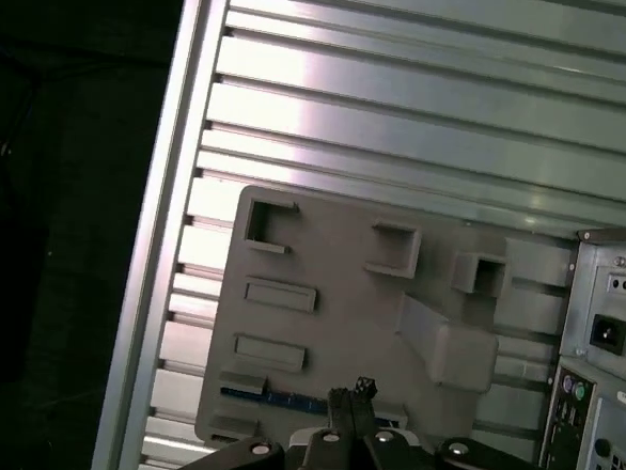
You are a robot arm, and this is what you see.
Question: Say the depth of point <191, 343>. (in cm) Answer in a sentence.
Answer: It's 34.7 cm away.

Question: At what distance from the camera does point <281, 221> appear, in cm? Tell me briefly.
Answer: Roughly 34.1 cm from the viewpoint.

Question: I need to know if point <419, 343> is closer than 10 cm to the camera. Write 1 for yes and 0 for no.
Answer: 0

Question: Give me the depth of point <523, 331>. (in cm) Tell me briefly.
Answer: Around 34.2 cm.

